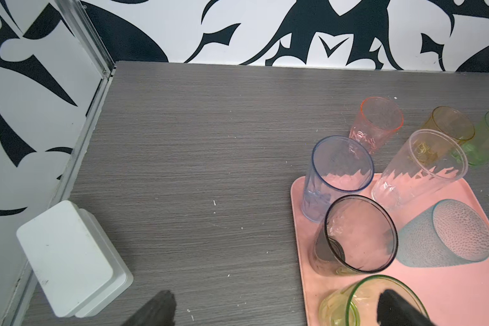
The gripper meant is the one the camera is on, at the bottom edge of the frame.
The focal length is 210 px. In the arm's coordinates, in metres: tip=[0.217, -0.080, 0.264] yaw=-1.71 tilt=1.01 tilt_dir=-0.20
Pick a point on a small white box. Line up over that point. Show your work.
Small white box: pixel (84, 275)
Where the gripper would land: (256, 316)
Gap right in the picture: about -0.219 m
Gap up in the picture: about 0.042 m
Picture right, in the arm's axes = (cos(yaw), sin(yaw)) = (cos(-1.71), sin(-1.71)) = (-0.139, -0.990)
Picture up, in the arm's axes = (-sin(yaw), cos(yaw)) = (0.990, -0.139)
Move = gap right * picture right + gap up * picture up = -0.219 * (-0.139, -0.990) + 0.042 * (0.990, -0.139) = (0.072, 0.211) m
Target = tip + move = (0.217, -0.080) + (0.072, 0.211) = (0.289, 0.131) m
Length of the move = sqrt(0.072^2 + 0.211^2) = 0.223 m
Lined up before the move (within 0.02 m)? 0.223 >= 0.02, so no
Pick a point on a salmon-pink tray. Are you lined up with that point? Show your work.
Salmon-pink tray: pixel (477, 300)
Where the gripper would land: (256, 316)
Gap right in the picture: about 0.362 m
Gap up in the picture: about 0.017 m
Picture right, in the arm's axes = (cos(yaw), sin(yaw)) = (cos(-1.71), sin(-1.71)) = (-0.139, -0.990)
Picture up, in the arm's axes = (-sin(yaw), cos(yaw)) = (0.990, -0.139)
Move = gap right * picture right + gap up * picture up = 0.362 * (-0.139, -0.990) + 0.017 * (0.990, -0.139) = (-0.033, -0.361) m
Target = tip + move = (0.217, -0.080) + (-0.033, -0.361) = (0.184, -0.441) m
Length of the move = sqrt((-0.033)^2 + (-0.361)^2) = 0.363 m
Lined up (within 0.02 m)? 0.363 >= 0.02, so no
